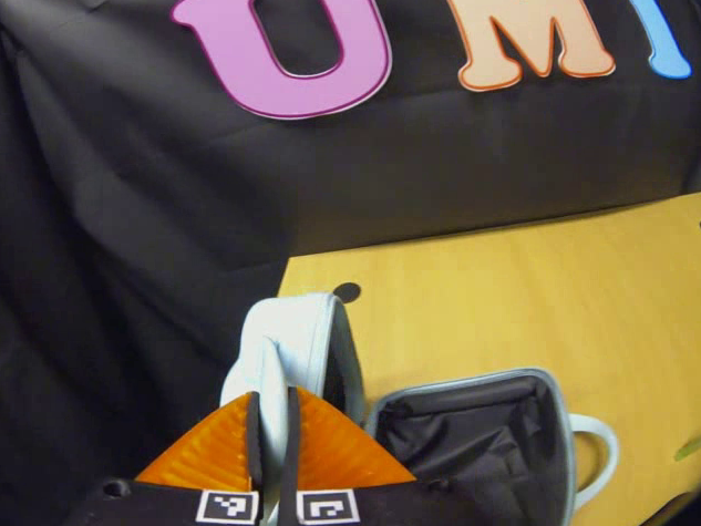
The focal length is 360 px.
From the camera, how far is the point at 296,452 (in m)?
0.093

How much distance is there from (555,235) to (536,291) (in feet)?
0.475

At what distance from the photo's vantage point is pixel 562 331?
33.9 cm

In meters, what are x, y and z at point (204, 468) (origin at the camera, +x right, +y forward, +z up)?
(-0.037, 0.078, -0.067)

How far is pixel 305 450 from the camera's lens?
3.80 inches

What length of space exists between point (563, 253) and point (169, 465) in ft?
1.696

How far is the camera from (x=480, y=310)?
1.301 feet

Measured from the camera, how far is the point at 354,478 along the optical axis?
83 mm

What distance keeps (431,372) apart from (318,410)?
25.2 centimetres

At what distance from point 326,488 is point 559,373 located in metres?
0.314

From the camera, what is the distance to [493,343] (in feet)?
1.159

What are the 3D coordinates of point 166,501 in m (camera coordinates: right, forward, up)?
(-0.038, 0.057, -0.065)

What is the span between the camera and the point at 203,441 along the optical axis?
0.300 feet

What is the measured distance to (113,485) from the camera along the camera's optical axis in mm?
56

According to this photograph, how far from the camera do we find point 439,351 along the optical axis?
1.195 feet

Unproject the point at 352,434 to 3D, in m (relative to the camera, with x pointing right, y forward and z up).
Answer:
(0.003, 0.108, -0.066)

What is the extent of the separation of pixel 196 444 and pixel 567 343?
0.370 m
